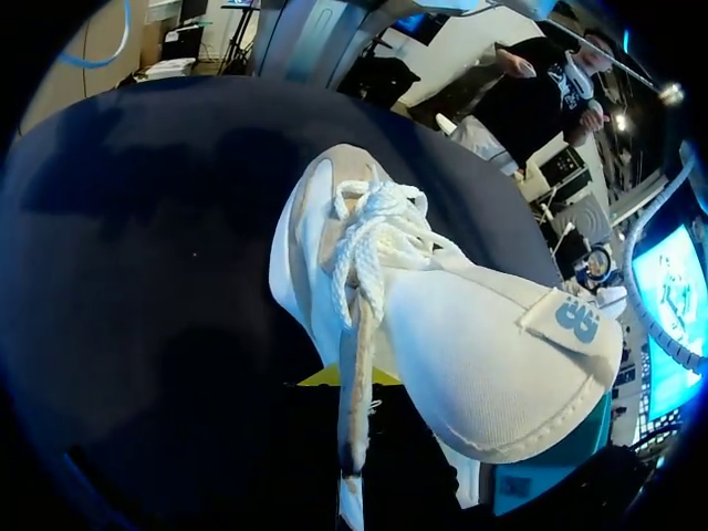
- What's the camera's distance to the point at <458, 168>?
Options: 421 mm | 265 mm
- 421 mm
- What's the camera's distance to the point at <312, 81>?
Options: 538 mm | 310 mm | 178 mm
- 538 mm
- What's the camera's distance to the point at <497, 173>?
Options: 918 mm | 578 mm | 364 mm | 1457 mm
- 578 mm
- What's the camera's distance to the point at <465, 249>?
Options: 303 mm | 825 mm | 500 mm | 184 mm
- 303 mm
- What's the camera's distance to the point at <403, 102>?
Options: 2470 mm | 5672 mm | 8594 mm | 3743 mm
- 2470 mm
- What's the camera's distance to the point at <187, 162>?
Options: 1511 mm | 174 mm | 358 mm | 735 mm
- 174 mm
